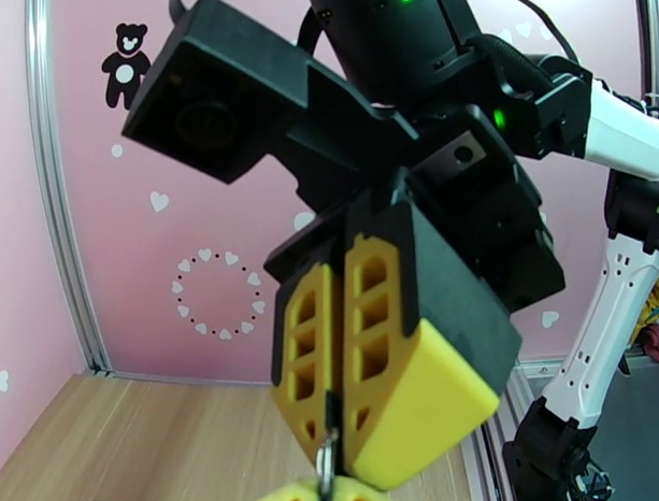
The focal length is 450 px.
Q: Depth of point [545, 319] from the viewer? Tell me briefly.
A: 713mm or so.
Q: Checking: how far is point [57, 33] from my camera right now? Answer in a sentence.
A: It's about 618mm away.
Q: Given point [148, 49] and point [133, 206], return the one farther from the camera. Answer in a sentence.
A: My answer is point [133, 206].
